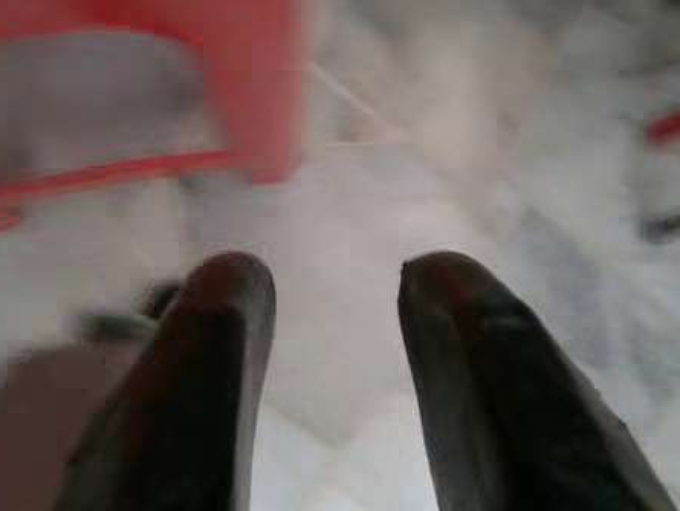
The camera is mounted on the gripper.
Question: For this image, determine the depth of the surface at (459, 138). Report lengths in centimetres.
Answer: 67.9 cm

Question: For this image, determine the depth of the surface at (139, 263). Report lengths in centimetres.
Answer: 61.8 cm

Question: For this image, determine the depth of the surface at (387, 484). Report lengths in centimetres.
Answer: 66.9 cm

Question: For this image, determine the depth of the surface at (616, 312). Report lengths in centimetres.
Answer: 71.6 cm

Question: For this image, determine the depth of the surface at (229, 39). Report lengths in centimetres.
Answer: 24.7 cm

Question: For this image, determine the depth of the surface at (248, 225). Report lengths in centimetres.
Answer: 63.8 cm

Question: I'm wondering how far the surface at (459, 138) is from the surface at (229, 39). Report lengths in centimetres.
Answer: 46.7 cm

